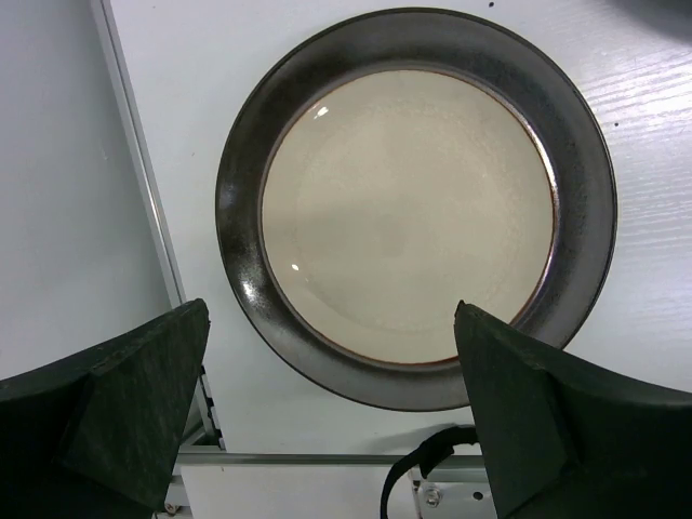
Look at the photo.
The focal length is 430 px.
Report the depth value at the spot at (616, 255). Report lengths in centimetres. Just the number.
23

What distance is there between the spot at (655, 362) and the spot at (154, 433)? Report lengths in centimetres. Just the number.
26

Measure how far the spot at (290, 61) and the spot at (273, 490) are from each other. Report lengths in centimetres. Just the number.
30

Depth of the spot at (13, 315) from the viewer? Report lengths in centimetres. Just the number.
30

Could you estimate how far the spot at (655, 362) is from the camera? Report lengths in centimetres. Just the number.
24

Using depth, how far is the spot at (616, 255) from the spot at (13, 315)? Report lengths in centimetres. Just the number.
39

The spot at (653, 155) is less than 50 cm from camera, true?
Yes.

